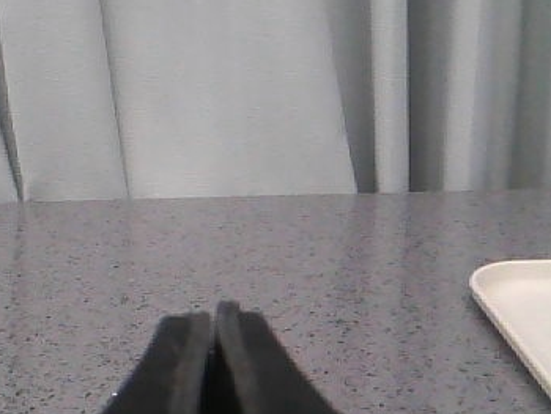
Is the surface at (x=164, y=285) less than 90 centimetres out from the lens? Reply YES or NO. YES
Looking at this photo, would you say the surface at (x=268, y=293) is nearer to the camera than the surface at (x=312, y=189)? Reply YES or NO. YES
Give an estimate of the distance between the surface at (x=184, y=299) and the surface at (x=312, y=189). 23.6 centimetres
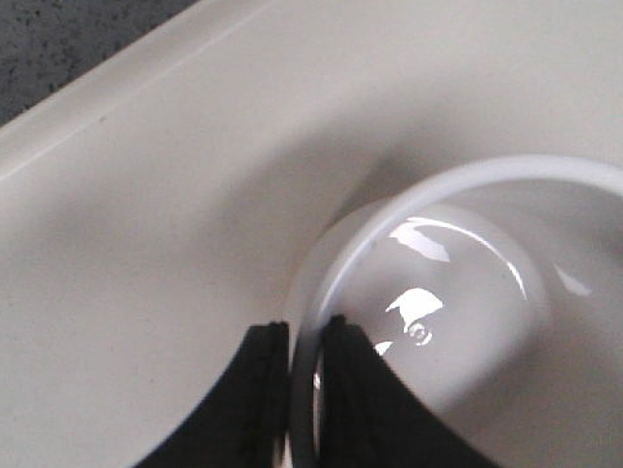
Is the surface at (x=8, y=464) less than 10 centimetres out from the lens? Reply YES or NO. NO
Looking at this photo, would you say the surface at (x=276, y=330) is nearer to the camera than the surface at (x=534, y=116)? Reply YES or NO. YES
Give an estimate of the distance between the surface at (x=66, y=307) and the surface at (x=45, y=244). 2.0 centimetres
